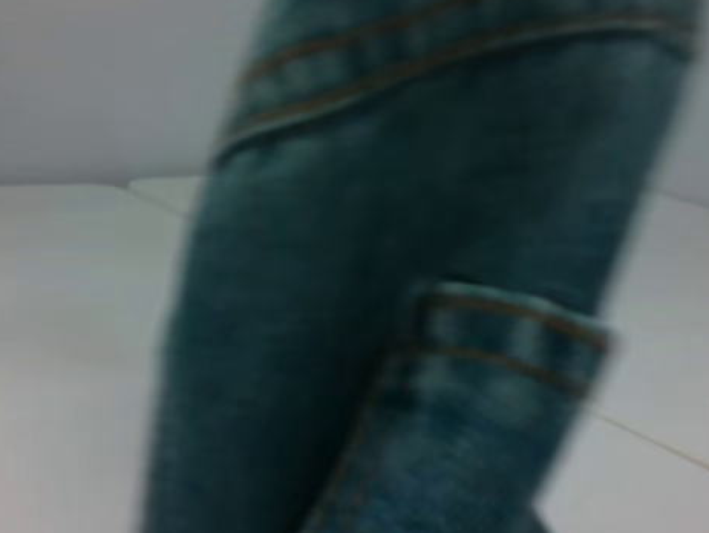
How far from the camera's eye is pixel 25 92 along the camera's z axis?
0.729 meters

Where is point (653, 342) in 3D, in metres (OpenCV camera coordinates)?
(0.184, 0.047, 0.585)

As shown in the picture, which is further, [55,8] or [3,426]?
[55,8]

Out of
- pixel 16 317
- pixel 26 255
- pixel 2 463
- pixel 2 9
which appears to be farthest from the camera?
pixel 2 9

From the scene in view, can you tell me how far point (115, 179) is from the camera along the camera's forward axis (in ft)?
2.639

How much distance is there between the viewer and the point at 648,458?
422mm

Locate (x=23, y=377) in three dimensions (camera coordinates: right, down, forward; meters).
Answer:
(-0.146, 0.049, 0.406)

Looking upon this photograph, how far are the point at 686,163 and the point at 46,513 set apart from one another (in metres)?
0.886

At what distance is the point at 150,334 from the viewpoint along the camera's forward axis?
475 millimetres

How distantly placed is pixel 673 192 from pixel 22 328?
80.1 cm

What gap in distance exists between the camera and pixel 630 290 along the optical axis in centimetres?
69.3

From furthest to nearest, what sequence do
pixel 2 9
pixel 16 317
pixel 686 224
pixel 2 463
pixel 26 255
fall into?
1. pixel 686 224
2. pixel 2 9
3. pixel 26 255
4. pixel 16 317
5. pixel 2 463

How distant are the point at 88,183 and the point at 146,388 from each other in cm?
41.7

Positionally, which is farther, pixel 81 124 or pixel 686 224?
pixel 686 224

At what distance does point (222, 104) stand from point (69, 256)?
1.045 ft

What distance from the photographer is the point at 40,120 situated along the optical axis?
744mm

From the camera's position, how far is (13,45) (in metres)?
0.710

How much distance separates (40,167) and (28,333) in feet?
1.108

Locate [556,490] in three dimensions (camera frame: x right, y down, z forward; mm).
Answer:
(82, 91, 381)

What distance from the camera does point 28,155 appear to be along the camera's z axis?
74.7 cm

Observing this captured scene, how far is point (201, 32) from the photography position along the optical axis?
81.9 cm

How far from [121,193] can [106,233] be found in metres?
0.120
